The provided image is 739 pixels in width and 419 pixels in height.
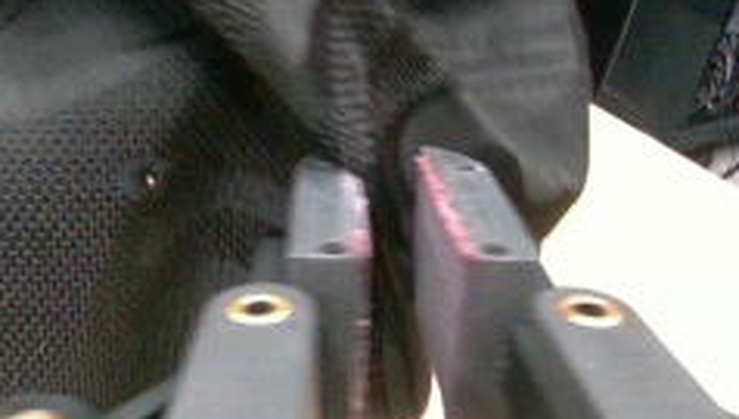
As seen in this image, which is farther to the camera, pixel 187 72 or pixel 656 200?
pixel 656 200

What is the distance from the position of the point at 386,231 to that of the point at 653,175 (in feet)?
1.43

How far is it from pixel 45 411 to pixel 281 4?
0.07 metres

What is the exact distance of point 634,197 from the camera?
47.6 cm

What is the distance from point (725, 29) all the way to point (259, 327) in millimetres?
1766

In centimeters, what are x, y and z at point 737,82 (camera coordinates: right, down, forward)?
(93.0, -32.5, 174.7)

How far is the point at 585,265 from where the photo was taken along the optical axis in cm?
41.8

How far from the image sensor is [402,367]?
0.12 metres

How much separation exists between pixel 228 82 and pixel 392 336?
5.1cm

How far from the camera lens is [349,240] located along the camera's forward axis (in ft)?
0.28

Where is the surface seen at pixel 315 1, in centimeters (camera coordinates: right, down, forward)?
(-0.9, -3.3, 10.4)

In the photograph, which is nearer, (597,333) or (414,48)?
(597,333)

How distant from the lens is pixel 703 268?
1.390 feet

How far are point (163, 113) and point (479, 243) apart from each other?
0.06 meters

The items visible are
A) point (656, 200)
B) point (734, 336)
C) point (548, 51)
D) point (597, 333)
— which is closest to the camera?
point (597, 333)

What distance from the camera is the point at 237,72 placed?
0.11 metres

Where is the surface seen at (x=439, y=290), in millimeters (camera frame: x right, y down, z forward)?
(9, 11, 91)

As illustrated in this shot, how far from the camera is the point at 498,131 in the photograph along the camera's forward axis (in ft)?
0.42

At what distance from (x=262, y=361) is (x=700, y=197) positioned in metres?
0.48

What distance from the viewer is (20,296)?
0.335 feet

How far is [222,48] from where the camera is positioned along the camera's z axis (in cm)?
11.0

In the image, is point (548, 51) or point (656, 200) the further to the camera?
point (656, 200)

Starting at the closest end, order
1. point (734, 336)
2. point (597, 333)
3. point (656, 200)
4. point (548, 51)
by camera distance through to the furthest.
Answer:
point (597, 333) < point (548, 51) < point (734, 336) < point (656, 200)
